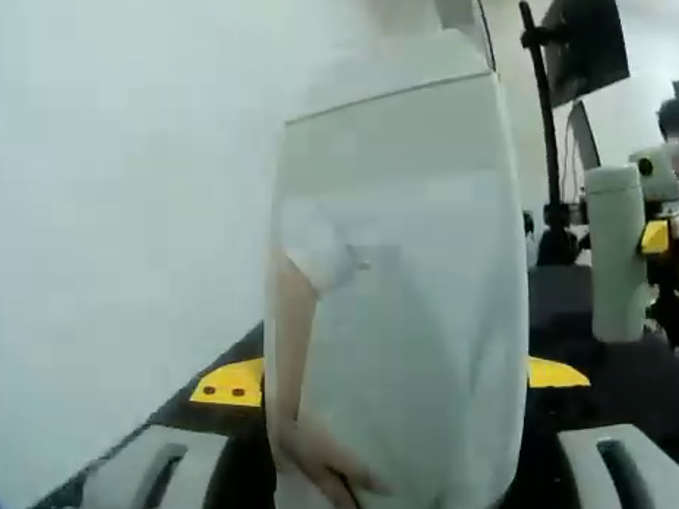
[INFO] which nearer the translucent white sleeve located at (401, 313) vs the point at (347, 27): translucent white sleeve located at (401, 313)
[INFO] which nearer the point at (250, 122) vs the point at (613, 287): point at (613, 287)
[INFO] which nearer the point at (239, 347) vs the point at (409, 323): point at (409, 323)
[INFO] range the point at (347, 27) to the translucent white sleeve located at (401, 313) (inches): 60
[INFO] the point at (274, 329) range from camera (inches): 3
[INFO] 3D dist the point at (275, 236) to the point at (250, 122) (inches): 24
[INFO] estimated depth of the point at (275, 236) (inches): 4
